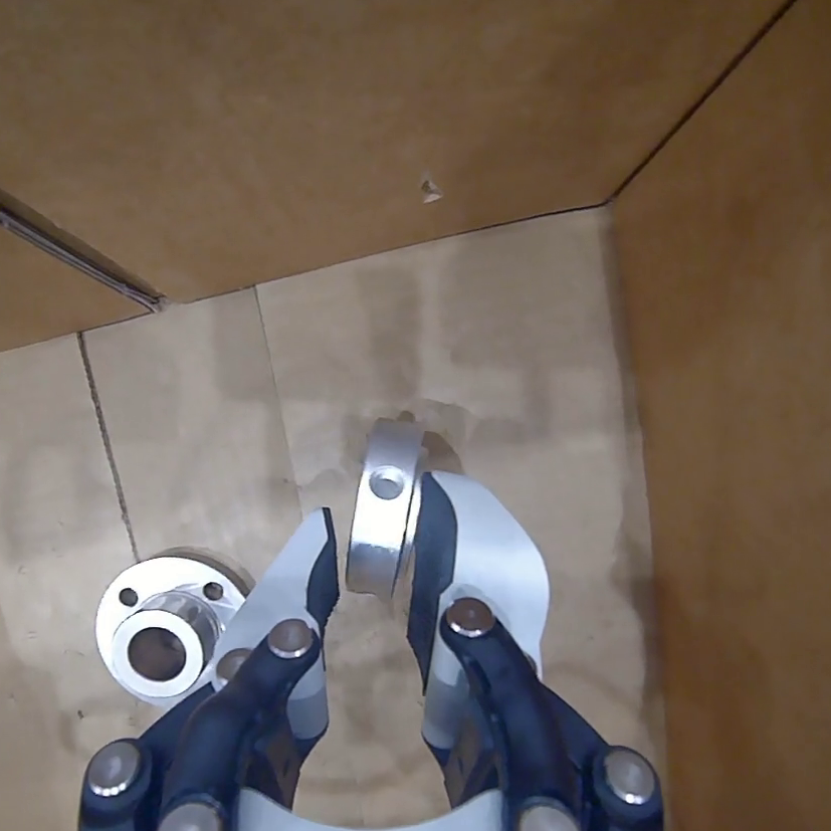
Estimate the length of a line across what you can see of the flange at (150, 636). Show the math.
Real span ≈ 4.9 cm
Endpoints: (122, 686), (197, 556)
Apparent span = √((197 - 122)² + (686 - 556)²) = 150 px
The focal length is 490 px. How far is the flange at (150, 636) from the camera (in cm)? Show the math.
Distance from the camera = focal length · real span / apparent span = 490 · 4.9 / 150 = 16.0 cm
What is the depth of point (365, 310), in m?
0.159
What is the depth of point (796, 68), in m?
0.077
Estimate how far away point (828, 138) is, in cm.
7.5
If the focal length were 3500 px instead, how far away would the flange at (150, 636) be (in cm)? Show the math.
Distance from the camera = focal length · real span / apparent span = 3500 · 4.9 / 150 = 114.3 cm
